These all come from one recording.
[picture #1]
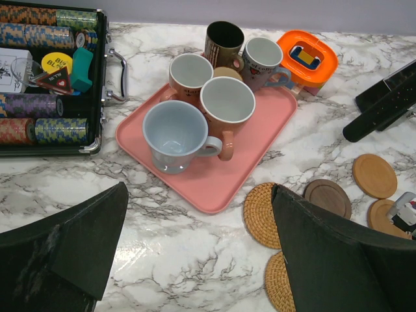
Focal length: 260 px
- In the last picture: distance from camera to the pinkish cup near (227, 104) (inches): 15.6
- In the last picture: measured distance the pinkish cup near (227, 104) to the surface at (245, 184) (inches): 5.4
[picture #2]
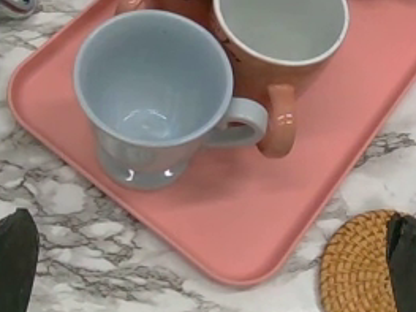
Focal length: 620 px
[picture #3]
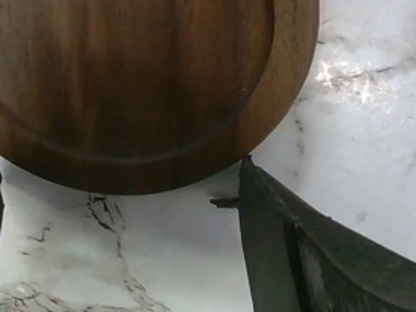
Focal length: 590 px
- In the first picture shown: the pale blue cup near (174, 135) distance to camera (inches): 15.6
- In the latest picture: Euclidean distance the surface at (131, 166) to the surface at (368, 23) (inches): 2.5
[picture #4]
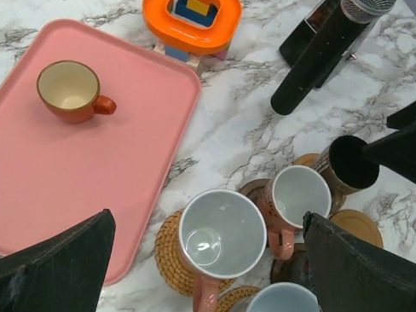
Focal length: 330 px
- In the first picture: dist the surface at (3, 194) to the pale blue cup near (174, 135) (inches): 10.0
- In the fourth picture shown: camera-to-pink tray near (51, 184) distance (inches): 15.2
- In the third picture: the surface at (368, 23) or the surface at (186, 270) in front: surface at (368, 23)
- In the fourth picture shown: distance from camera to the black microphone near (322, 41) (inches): 14.7
